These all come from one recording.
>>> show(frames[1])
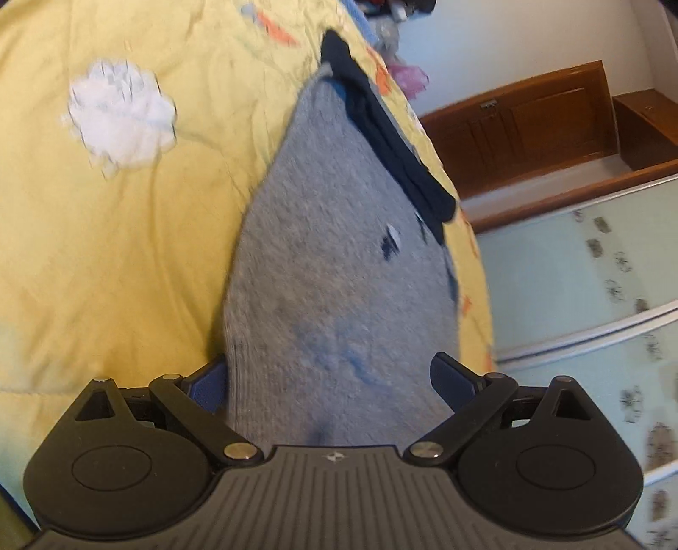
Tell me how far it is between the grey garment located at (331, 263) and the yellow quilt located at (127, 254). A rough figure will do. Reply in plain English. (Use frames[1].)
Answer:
The 3D distance between the grey garment located at (331, 263) and the yellow quilt located at (127, 254) comes to 0.14m.
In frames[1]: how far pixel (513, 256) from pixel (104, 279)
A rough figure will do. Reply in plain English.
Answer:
The segment joining pixel (513, 256) and pixel (104, 279) has a length of 1.67m.
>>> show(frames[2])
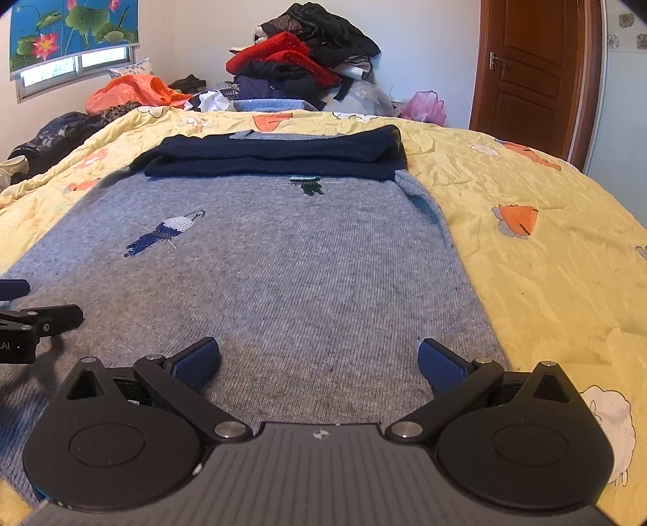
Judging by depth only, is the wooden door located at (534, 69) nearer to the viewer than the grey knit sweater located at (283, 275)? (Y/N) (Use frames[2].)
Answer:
N
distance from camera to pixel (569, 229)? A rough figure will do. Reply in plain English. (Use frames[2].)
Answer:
Judging by eye, pixel (569, 229) is 0.26m from the camera.
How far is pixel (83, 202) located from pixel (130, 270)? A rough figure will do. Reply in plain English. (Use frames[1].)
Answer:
Pixel (130, 270) lies at a distance from pixel (83, 202) of about 0.04m.
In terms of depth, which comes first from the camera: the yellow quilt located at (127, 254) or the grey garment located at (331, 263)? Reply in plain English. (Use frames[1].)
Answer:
Comparing the yellow quilt located at (127, 254) with the grey garment located at (331, 263), the nearer to the camera is the yellow quilt.
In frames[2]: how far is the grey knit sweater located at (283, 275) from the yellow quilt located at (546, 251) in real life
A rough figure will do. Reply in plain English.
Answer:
In the real scene, the yellow quilt located at (546, 251) and the grey knit sweater located at (283, 275) are separated by 0.24m, point to point.
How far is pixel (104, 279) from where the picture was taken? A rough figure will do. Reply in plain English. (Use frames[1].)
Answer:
Measured from the camera, pixel (104, 279) is 0.10m away.
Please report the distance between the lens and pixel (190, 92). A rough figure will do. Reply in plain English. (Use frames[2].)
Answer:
Pixel (190, 92) is at a depth of 2.14m.
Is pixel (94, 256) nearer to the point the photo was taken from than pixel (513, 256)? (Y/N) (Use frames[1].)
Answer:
Y
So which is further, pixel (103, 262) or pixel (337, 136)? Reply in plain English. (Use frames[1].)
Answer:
Between pixel (103, 262) and pixel (337, 136), the one lying at greater depth is pixel (337, 136).
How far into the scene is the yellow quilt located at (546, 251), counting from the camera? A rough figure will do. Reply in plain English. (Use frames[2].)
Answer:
From where the picture was taken, the yellow quilt located at (546, 251) is about 0.22m away.
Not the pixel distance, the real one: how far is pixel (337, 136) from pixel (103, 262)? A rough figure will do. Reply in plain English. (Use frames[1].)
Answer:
The straight-line distance between pixel (337, 136) and pixel (103, 262) is 0.26m.
